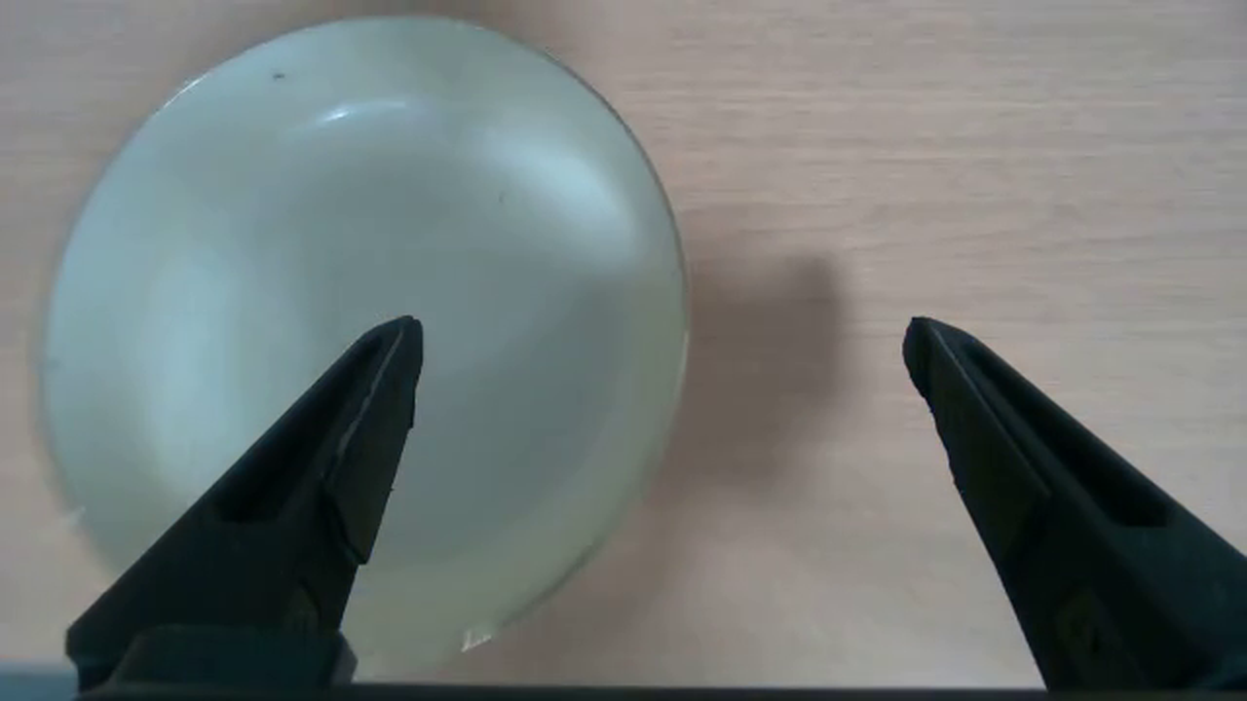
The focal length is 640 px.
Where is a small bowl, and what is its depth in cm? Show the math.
Pixel: (390, 195)
Opposite edges: (84, 207), (659, 453)
Size in pixels = sqrt((659 - 84)^2 + (453 - 207)^2) = 625 px
Actual size: about 16.3 cm
Distance = focal length * actual size / size in pixels = 640 * 16.3 / 625 = 16.7 cm
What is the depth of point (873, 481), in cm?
15.3
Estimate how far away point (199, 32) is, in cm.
20.2
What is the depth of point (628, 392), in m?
0.161
